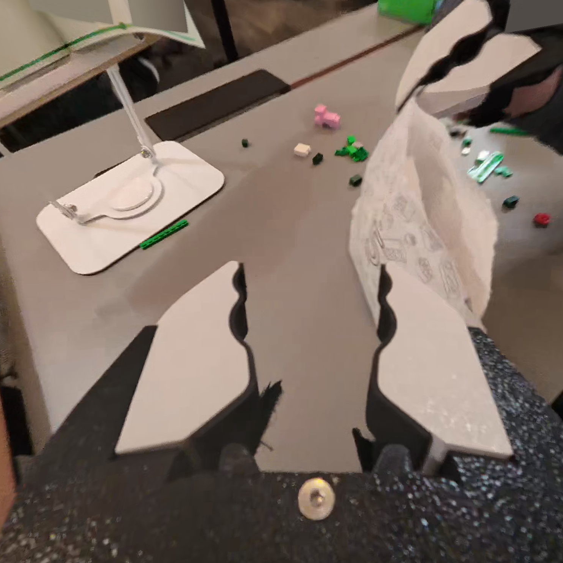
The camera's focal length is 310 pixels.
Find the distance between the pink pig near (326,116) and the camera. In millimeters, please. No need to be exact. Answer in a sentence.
The estimated depth of the pink pig near (326,116) from the camera is 479 millimetres.

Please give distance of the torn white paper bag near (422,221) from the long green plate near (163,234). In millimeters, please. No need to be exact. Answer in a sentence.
The distance separating the torn white paper bag near (422,221) and the long green plate near (163,234) is roughly 336 millimetres.

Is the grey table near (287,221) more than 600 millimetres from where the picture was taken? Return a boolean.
false

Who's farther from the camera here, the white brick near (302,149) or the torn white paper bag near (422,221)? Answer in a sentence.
Depth comparison of the white brick near (302,149) and the torn white paper bag near (422,221): the farther is the white brick.

